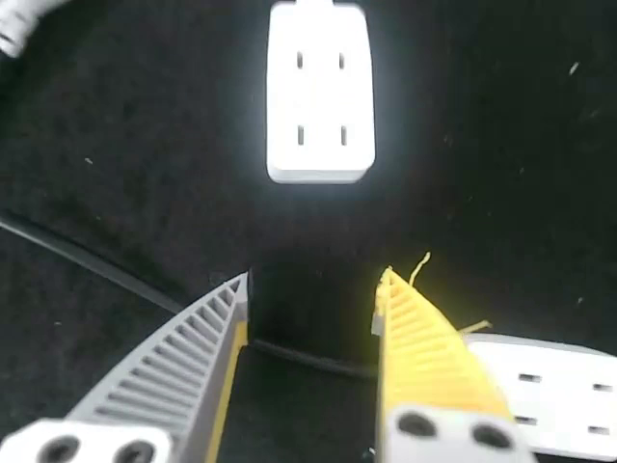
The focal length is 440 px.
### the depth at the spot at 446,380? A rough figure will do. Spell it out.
Nine centimetres.

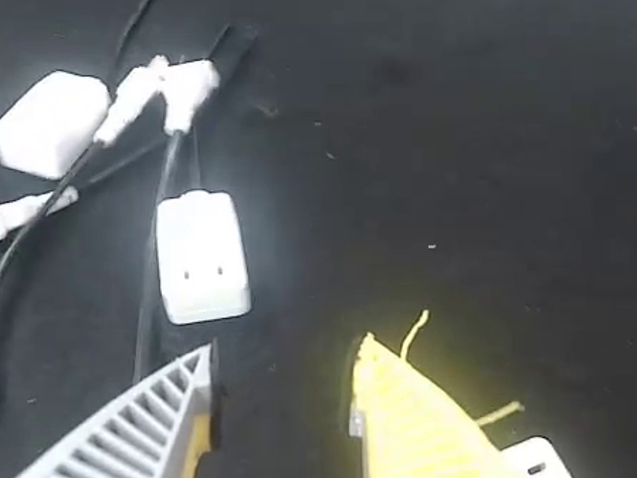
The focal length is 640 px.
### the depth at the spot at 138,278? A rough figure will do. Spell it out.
Twenty-five centimetres.

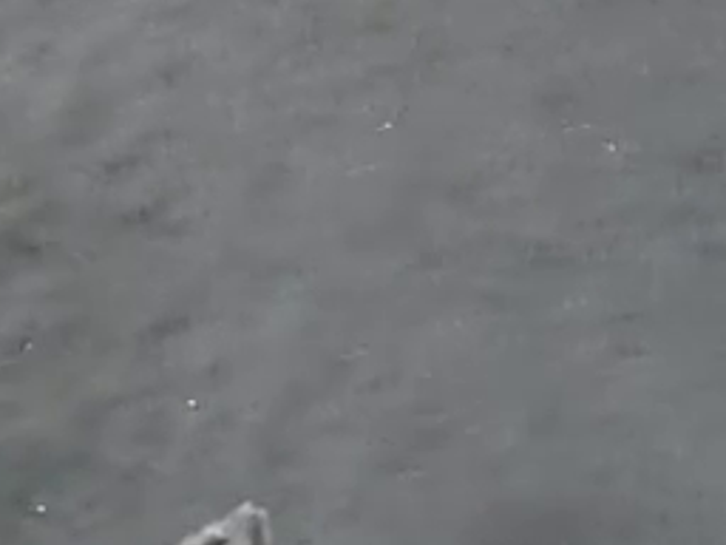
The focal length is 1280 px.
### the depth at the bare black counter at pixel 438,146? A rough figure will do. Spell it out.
Eighteen centimetres.

